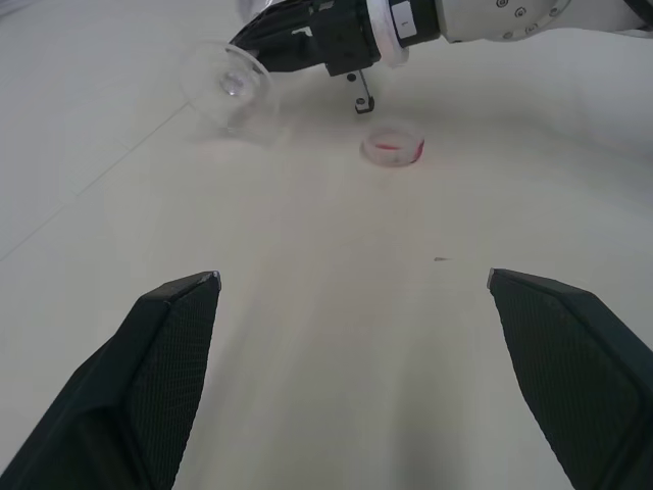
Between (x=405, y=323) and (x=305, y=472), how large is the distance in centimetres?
7.4

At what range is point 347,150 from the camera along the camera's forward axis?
0.27 metres

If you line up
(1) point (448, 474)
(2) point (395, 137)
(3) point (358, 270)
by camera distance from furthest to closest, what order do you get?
(2) point (395, 137)
(3) point (358, 270)
(1) point (448, 474)

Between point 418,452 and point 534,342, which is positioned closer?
point 534,342

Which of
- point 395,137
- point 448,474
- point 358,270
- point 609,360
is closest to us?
point 609,360

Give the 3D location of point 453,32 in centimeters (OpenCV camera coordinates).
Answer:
(7.1, -12.1, 22.2)

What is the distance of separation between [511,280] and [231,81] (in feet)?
0.75

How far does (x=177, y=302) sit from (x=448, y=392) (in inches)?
4.83

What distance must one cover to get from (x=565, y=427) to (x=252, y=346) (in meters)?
0.13

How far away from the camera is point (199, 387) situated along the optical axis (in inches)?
3.30

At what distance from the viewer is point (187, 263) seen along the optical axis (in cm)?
20.6

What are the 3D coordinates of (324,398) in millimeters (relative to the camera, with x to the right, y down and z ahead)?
(0, 59, 159)

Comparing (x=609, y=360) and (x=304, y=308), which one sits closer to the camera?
(x=609, y=360)

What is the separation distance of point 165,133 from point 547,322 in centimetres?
28.3

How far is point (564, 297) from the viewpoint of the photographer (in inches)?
2.95

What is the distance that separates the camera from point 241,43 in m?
0.26

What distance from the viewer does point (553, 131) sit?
0.28 meters

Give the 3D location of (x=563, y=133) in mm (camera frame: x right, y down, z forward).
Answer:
(167, -81, 280)

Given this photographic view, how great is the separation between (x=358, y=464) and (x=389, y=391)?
0.03 m

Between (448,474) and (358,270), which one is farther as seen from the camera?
(358,270)

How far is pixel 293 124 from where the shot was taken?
29.3cm

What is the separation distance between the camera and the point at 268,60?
25.9 centimetres

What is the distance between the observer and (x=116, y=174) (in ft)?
0.85
